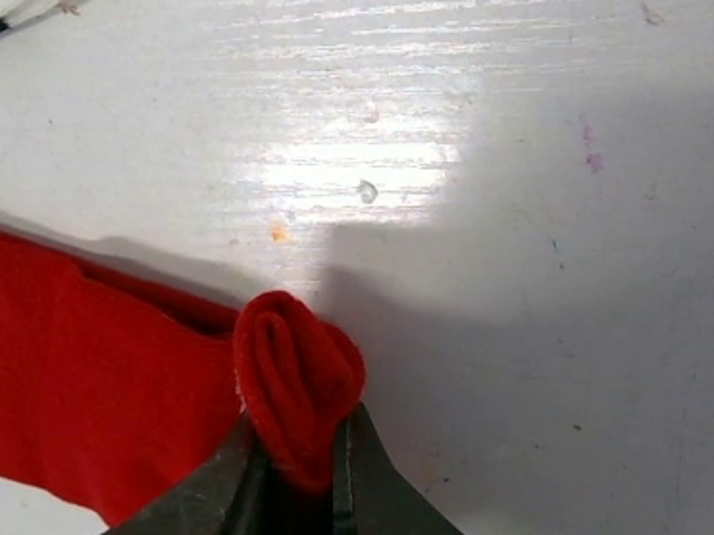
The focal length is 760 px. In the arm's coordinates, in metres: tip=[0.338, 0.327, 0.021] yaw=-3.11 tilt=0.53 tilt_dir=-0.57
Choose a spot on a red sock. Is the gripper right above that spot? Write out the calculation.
Red sock: pixel (27, 364)
Spot straight below the gripper: (332, 389)
Gap right in the picture ≈ -0.074 m
Gap up in the picture ≈ -0.009 m, after correcting for the viewing angle (in raw pixels, the point is above the landing spot)
Picture right, in the arm's axes = (cos(yaw), sin(yaw)) = (cos(-3.11), sin(-3.11)) = (-1.000, -0.032)
Picture up, in the arm's axes = (-sin(yaw), cos(yaw)) = (0.032, -1.000)
Move = gap right × picture right + gap up × picture up = -0.074 × (-1.000, -0.032) + (-0.009) × (0.032, -1.000) = (0.074, 0.011) m
New position = tip + move = (0.338, 0.327) + (0.074, 0.011) = (0.412, 0.338) m
Length of the move = √(0.074² + 0.011²) = 0.075 m
Lined up (within 0.02 m)? 0.075 ≥ 0.02, so no
